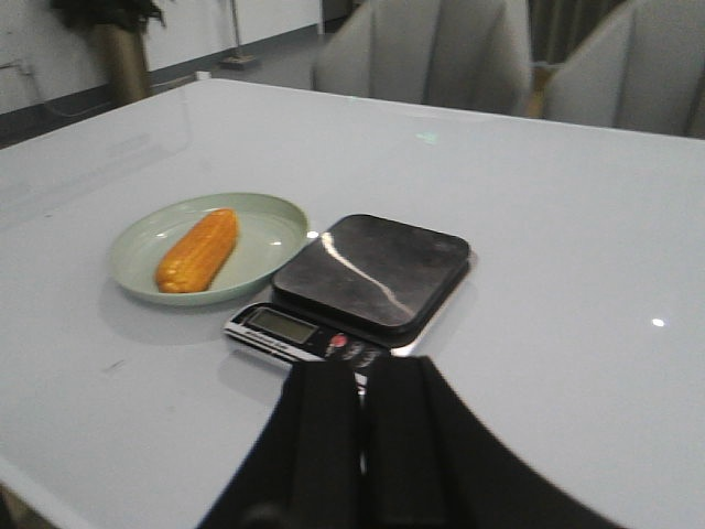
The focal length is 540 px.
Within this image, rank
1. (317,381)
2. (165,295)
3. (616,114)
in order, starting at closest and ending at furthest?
(317,381) → (165,295) → (616,114)

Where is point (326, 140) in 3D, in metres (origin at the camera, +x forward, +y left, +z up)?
(0.845, 0.035, 0.173)

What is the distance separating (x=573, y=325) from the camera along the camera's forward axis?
447 mm

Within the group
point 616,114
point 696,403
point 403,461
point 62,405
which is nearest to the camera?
point 403,461

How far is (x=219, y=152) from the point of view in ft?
2.70

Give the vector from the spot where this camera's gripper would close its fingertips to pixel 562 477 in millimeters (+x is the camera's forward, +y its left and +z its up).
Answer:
(216, -126, -105)

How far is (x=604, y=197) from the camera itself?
633 mm

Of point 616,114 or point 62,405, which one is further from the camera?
point 616,114

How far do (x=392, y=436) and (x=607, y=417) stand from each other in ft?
1.12

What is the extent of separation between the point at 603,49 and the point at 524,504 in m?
1.12

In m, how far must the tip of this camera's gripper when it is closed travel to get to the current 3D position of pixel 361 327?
0.30

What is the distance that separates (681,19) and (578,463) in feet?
3.14

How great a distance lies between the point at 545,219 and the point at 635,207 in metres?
0.10

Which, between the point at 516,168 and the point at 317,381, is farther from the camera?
the point at 516,168

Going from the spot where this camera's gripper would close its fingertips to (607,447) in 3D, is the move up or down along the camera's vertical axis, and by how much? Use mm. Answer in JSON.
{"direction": "down", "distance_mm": 93}

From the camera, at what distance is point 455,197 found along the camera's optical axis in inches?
25.68

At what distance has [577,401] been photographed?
1.248ft

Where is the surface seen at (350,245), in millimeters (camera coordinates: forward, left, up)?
(497, -1, 6)

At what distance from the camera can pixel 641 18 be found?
3.276ft

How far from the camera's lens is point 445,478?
0.248ft

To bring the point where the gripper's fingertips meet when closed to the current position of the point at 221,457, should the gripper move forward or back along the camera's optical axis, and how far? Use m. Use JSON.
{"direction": "forward", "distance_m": 0.242}

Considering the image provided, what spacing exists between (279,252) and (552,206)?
1.034 ft

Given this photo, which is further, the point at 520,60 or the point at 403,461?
the point at 520,60

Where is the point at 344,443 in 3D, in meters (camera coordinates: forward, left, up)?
(0.083, 0.001, -0.029)

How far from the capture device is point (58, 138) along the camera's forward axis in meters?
0.92

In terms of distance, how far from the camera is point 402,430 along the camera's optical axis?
8.5cm

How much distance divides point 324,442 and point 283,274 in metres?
0.38
